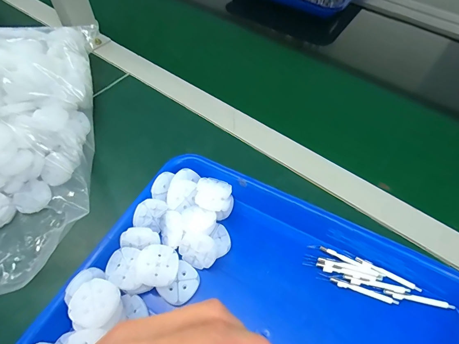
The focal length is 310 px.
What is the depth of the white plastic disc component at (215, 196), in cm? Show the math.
Endpoints: (195, 194), (231, 194)
Physical size ≈ 3.6 cm
Size in the image = 231 − 195 = 36 px
Depth = focal length × physical size / size in the image = 310 × 3.6 / 36 = 31.0 cm
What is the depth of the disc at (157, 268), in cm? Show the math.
Endpoints: (135, 264), (178, 264)
Physical size ≈ 3.8 cm
Size in the image = 178 − 135 = 43 px
Depth = focal length × physical size / size in the image = 310 × 3.8 / 43 = 27.4 cm
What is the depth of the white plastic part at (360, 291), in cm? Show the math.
Endpoints: (329, 280), (399, 303)
Physical size ≈ 6.6 cm
Size in the image = √((399 − 329)² + (303 − 280)²) = 74 px
Depth = focal length × physical size / size in the image = 310 × 6.6 / 74 = 27.6 cm
